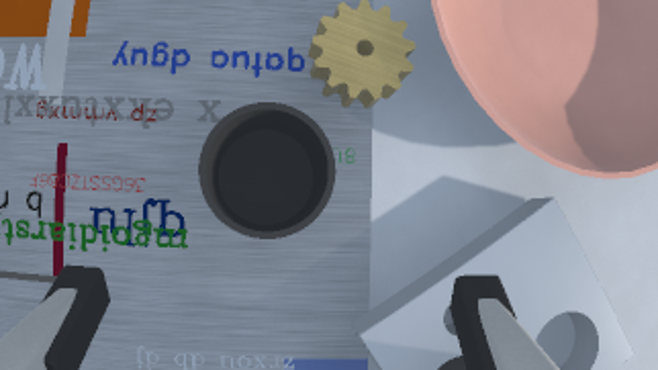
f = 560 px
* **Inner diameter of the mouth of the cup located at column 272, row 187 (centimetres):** 5
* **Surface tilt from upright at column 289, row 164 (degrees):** 90
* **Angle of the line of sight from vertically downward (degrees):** 8
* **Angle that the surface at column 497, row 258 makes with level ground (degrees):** 1
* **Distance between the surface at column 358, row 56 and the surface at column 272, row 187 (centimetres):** 7
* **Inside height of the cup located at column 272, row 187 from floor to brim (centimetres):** 4
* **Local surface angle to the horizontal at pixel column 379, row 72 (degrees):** 0
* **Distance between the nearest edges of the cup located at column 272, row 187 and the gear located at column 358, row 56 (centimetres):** 2
